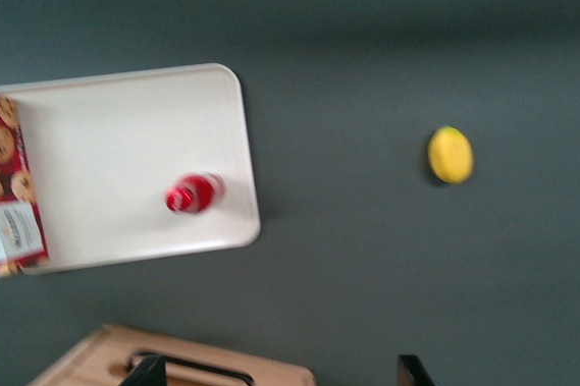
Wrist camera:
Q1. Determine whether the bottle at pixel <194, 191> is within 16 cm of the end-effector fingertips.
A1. No.

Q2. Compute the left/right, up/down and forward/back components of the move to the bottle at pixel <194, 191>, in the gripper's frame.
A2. Left 12.1 cm, up 5.5 cm, forward 32.3 cm.

